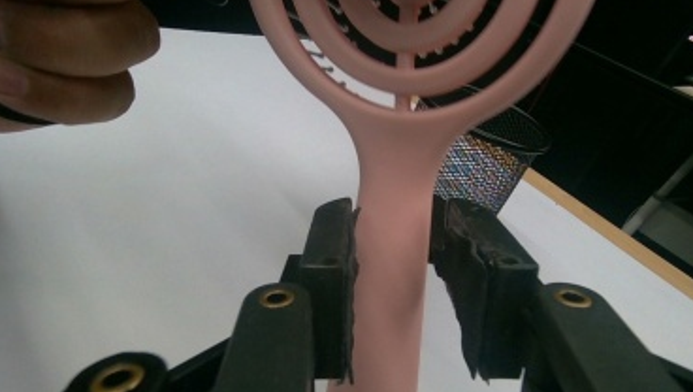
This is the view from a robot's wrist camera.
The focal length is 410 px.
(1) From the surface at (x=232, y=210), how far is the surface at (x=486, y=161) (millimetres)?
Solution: 156
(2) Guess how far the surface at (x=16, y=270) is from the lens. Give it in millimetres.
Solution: 185
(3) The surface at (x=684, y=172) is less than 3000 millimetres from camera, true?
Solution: yes
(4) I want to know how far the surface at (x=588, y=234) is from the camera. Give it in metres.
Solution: 0.377
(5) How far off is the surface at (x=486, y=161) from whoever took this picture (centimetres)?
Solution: 23.0
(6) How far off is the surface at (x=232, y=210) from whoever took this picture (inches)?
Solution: 10.1
